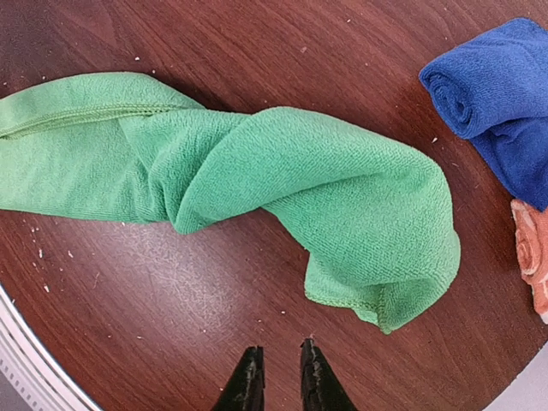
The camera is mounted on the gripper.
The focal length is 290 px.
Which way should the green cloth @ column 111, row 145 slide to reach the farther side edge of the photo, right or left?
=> Right
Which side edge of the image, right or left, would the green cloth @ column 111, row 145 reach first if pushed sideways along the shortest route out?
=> Left
